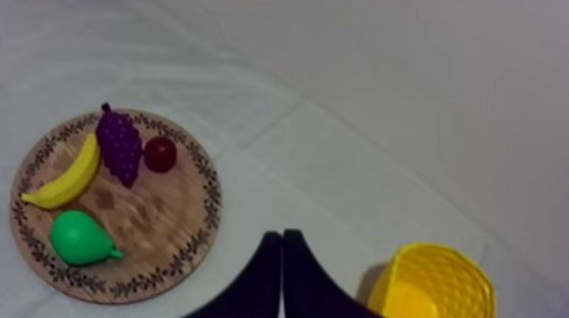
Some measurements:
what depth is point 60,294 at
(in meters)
about 0.357 meters
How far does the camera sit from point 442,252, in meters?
about 0.439 meters
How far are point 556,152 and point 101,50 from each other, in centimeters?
about 84.1 centimeters
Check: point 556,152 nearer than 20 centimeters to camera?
no
